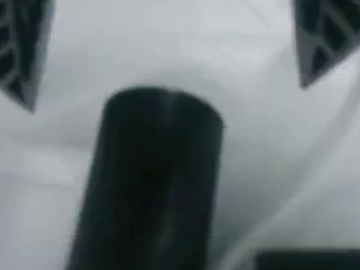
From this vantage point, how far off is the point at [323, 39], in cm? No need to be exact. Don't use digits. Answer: eight centimetres
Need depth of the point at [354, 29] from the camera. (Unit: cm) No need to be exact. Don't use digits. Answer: seven centimetres
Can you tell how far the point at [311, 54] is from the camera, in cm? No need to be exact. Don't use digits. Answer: nine centimetres
